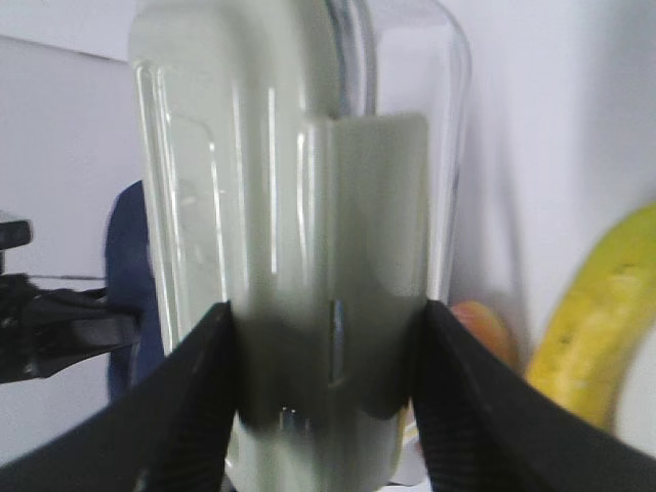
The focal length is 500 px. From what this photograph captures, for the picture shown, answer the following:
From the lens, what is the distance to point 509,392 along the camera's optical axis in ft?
0.258

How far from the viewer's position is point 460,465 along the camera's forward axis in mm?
80

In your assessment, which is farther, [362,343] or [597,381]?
[597,381]

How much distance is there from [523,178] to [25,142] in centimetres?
86.0

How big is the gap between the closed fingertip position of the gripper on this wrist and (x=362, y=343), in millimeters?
24

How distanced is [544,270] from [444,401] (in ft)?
0.802

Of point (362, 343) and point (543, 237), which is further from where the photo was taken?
point (543, 237)

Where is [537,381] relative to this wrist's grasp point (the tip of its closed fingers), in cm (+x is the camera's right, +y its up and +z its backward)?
(10.9, -5.5, -14.2)

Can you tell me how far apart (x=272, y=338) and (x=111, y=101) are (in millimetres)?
959

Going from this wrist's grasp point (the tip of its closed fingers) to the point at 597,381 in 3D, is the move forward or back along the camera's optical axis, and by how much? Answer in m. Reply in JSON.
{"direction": "forward", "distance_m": 0.122}

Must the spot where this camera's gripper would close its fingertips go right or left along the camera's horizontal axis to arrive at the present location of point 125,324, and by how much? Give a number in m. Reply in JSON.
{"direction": "left", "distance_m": 0.153}

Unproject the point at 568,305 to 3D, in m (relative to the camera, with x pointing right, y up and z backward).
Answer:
(0.119, -0.039, -0.252)

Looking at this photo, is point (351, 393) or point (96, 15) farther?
point (96, 15)

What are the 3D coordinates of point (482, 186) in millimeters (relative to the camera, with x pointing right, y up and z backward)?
(109, 30, -362)

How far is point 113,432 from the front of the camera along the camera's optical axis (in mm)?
69

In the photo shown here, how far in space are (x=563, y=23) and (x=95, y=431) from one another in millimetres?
328

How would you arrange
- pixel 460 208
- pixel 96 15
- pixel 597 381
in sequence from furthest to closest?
1. pixel 96 15
2. pixel 460 208
3. pixel 597 381

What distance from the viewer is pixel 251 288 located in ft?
0.334

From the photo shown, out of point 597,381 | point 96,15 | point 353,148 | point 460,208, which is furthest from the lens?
point 96,15

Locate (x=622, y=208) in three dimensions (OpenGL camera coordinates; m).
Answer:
(0.152, 0.010, -0.264)

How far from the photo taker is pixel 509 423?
2.76 inches

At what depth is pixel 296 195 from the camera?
9.0cm

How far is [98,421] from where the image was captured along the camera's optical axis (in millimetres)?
72

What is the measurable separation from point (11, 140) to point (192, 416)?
0.968 m

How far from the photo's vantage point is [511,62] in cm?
34.2

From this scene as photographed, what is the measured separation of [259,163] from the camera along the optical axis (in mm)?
95

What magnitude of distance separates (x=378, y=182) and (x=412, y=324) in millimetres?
33
